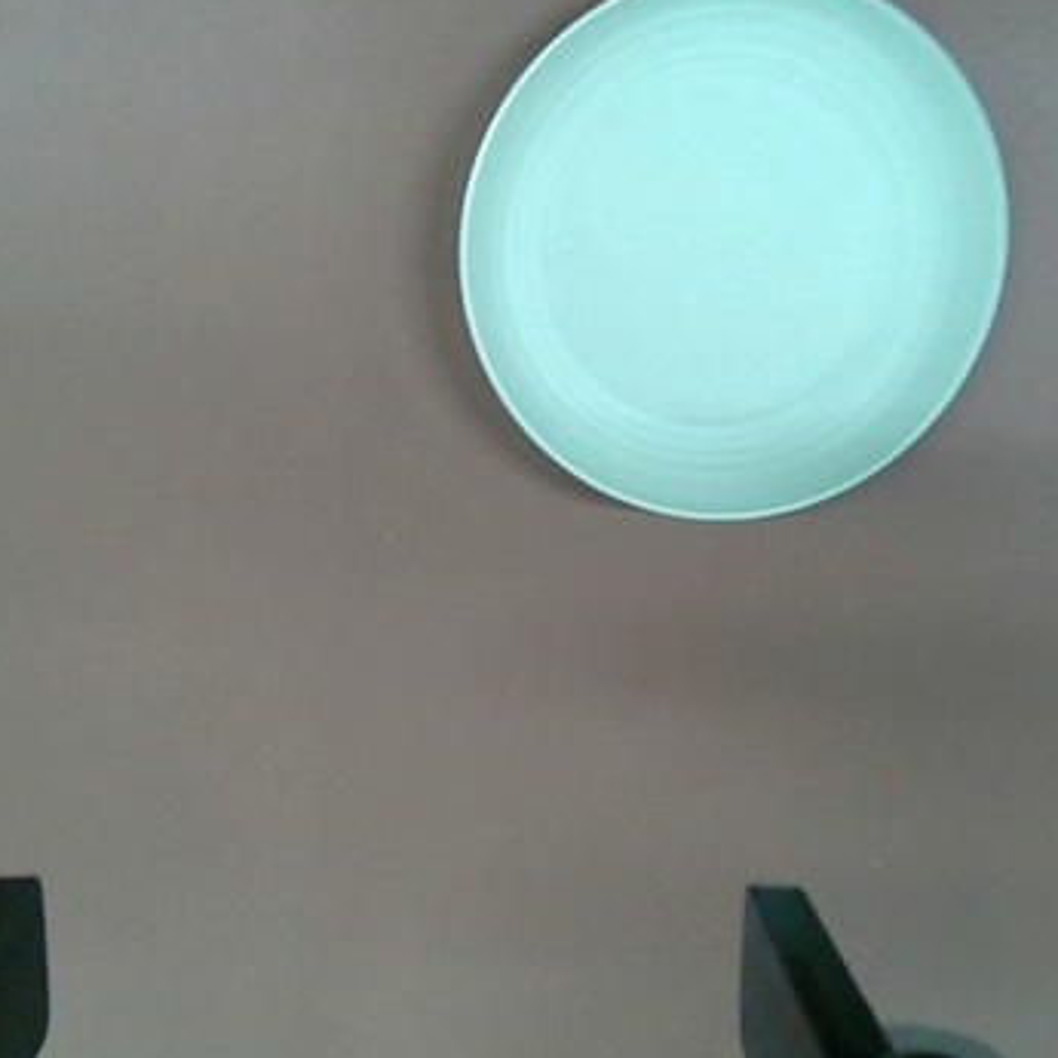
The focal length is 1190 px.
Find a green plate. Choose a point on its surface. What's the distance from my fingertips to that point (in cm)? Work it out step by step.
Where the fingertips would meet: at (405, 912), depth ≈ 16.4 cm
Green plate: at (737, 200), depth ≈ 50.2 cm
Forward = object depth - fingertip depth = 50.2 - 16.4 = 33.8 cm
Right of the fingertips ≈ 11.8 cm
Down from the fingertips ≈ -17.8 cm
Straight-line distance = √(forward² + right² + down²) = √(33.8² + 11.8² + (-17.8)²) = 40.0 cm
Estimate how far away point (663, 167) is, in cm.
49.8
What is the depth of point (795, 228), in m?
0.504
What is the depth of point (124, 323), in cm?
51.4
